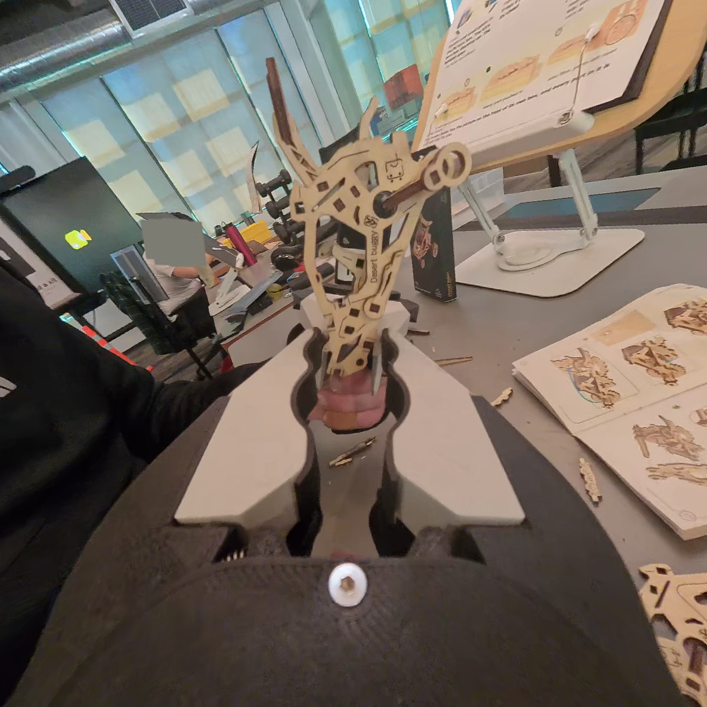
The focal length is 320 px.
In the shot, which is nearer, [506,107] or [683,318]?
[683,318]

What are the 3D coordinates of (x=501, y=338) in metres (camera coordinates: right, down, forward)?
(0.174, -0.016, 0.379)

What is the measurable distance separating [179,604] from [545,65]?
520 millimetres

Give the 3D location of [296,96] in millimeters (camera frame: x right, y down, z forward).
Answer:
(-826, -3713, 4789)

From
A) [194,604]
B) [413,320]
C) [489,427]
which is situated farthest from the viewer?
[413,320]

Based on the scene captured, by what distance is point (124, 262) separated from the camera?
1742mm

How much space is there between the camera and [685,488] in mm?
185

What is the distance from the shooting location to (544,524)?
61 mm

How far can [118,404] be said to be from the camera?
35.0cm

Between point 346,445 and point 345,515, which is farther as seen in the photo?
point 346,445

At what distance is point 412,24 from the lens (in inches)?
184.24

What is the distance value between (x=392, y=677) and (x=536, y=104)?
1.593 feet

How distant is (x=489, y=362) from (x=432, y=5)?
21.567 feet

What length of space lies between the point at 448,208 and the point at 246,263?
1.457 m

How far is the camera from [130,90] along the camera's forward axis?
4.027 metres

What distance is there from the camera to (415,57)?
480.0 centimetres

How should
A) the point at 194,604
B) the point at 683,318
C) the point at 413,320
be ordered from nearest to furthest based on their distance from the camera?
1. the point at 194,604
2. the point at 413,320
3. the point at 683,318

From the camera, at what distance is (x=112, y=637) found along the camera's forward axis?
4.3cm

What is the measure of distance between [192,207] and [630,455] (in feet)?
17.996

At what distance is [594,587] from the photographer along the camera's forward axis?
0.052 m

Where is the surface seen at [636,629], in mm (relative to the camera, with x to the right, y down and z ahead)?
(43, 42, 47)

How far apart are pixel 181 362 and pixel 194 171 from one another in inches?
115.86
